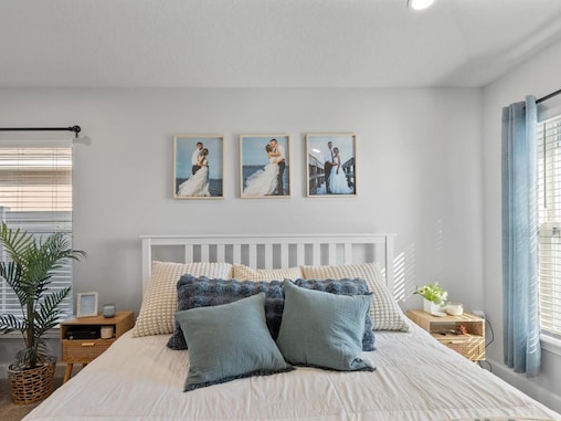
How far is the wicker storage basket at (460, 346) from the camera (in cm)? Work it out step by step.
Edges: (436, 339), (485, 339)
True size: about 34.8 cm
Size in pixels = 485 - 436 = 49 px
Focal length: about 320 px
Distance = focal length * true size / size in pixels = 320 * 34.8 / 49 = 227.3 cm
